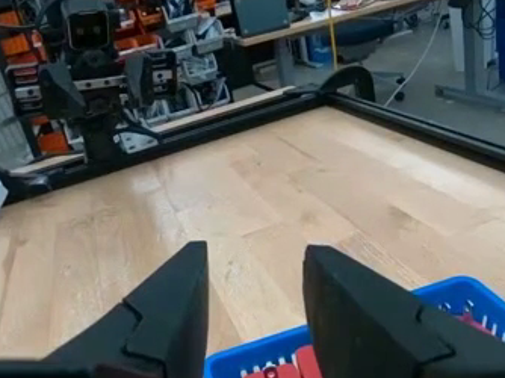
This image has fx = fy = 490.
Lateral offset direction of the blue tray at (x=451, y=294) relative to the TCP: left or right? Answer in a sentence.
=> The lateral correction needed for the blue tray at (x=451, y=294) is to the right.
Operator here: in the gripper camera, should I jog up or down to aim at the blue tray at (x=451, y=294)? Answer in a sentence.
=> For pointing at the blue tray at (x=451, y=294), the required shift in the wrist image is down.
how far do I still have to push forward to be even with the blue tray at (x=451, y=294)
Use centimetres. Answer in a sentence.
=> Along the gripper's pointing direction, the blue tray at (x=451, y=294) lies ahead of the fingertips by 12.2 centimeters.
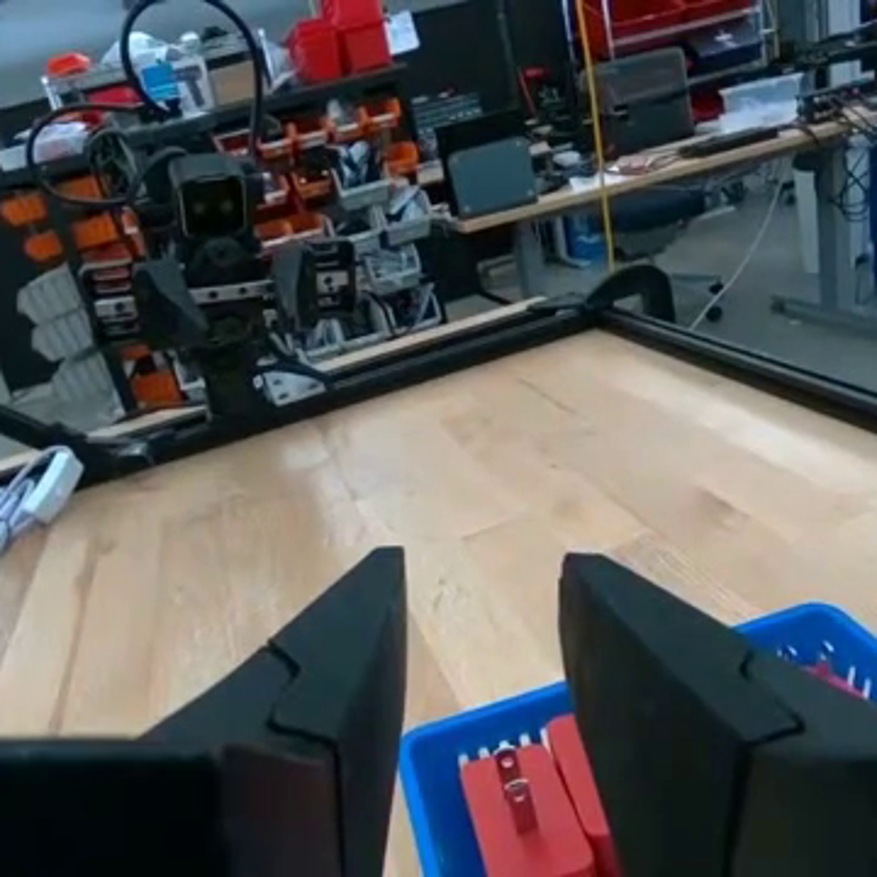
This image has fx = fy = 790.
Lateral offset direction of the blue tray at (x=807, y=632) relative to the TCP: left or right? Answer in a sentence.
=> The lateral correction needed for the blue tray at (x=807, y=632) is to the right.
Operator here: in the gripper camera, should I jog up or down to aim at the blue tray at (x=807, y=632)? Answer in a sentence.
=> For pointing at the blue tray at (x=807, y=632), the required shift in the wrist image is down.
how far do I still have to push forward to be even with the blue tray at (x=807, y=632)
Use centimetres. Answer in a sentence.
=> Along the gripper's pointing direction, the blue tray at (x=807, y=632) lies ahead of the fingertips by 12.2 centimeters.
